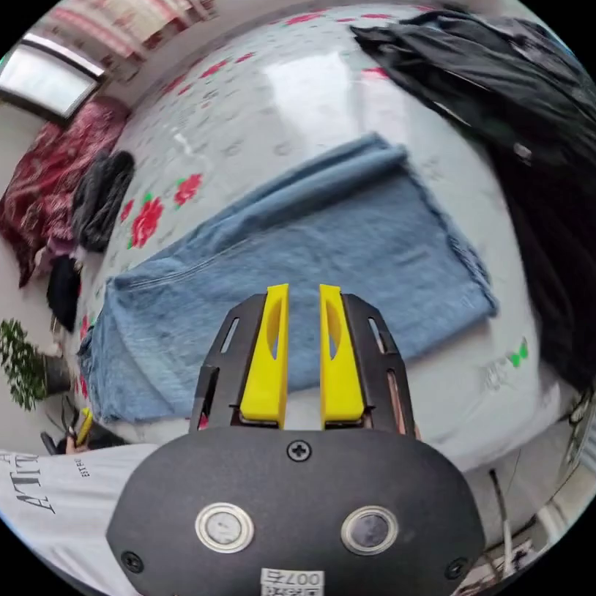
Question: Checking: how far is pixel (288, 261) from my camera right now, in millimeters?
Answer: Maybe 310 mm.

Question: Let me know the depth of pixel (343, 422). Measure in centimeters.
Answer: It's 6.1 cm away.

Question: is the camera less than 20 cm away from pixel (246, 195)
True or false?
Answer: false

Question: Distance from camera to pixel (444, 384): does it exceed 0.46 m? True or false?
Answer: false

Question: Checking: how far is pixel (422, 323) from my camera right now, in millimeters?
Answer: Looks like 242 mm.

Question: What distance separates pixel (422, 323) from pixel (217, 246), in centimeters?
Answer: The distance is about 35.1 cm.

